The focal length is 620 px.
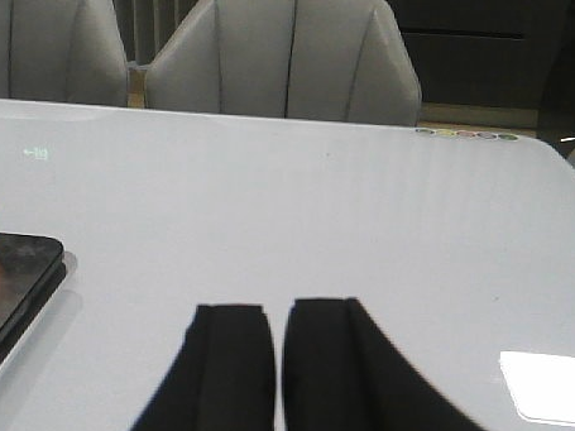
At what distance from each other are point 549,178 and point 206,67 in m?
0.64

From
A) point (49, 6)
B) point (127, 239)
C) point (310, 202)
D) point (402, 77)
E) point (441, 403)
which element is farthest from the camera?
point (49, 6)

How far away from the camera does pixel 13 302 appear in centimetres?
38.5

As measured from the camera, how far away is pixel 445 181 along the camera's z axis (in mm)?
709

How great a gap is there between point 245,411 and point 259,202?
54.6 cm

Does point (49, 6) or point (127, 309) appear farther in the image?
point (49, 6)

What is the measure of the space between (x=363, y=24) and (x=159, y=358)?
2.778ft

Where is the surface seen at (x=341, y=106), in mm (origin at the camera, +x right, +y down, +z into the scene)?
(99, -199, 1130)

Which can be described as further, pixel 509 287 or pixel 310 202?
pixel 310 202

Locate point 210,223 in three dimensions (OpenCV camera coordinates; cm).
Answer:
(-7.2, 0.7, 58.1)

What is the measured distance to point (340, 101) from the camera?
1128mm

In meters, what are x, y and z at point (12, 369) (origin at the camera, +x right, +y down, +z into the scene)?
(-0.169, 0.094, 0.385)

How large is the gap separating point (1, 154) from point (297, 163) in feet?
1.11

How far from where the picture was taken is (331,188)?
0.67m

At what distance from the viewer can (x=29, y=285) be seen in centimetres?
40.3

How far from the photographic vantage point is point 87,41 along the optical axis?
1.09 metres

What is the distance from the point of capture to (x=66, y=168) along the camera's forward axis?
2.210 ft

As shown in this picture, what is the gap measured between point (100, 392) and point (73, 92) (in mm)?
863

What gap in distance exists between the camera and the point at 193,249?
53.4 cm

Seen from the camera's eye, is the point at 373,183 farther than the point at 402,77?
No

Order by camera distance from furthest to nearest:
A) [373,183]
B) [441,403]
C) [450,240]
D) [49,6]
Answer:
1. [49,6]
2. [373,183]
3. [450,240]
4. [441,403]

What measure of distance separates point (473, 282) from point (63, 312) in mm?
318

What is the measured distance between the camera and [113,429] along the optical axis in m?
0.35
